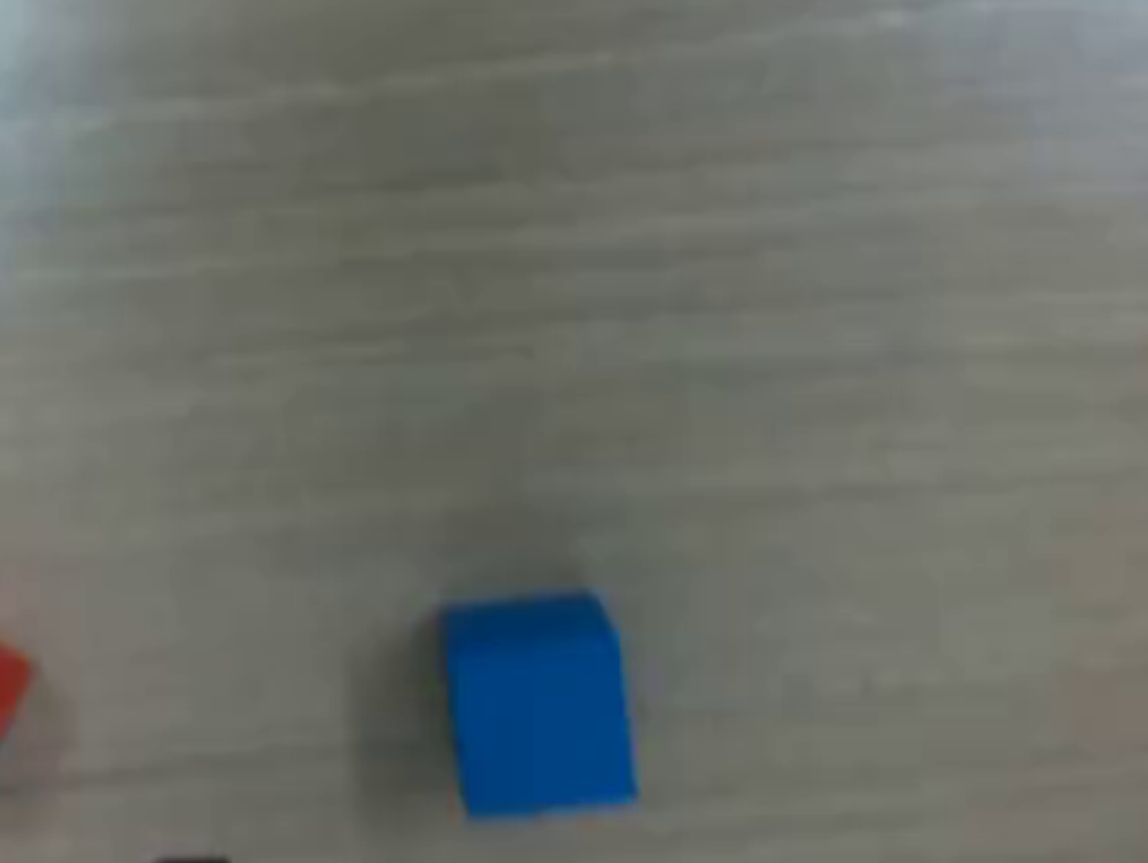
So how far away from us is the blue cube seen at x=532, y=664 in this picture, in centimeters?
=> 24.0 cm
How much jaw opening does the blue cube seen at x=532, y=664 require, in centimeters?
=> 2.5 cm
